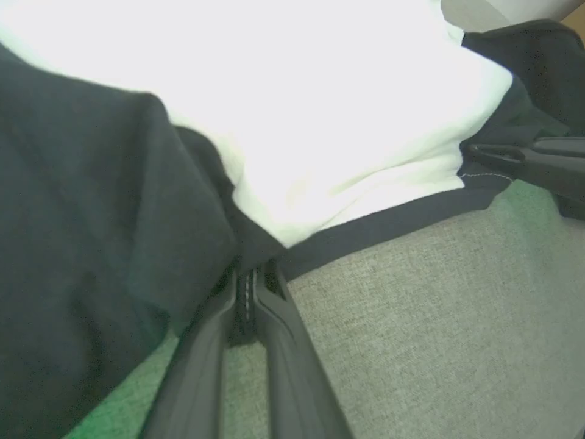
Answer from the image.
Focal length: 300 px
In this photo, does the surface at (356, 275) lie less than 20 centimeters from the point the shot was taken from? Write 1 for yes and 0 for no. 1
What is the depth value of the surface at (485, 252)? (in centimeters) 17.4
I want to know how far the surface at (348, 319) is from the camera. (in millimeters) 124
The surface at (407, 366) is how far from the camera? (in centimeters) 12.9
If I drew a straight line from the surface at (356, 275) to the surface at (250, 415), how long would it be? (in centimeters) 6.8
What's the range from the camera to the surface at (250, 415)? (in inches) 3.7
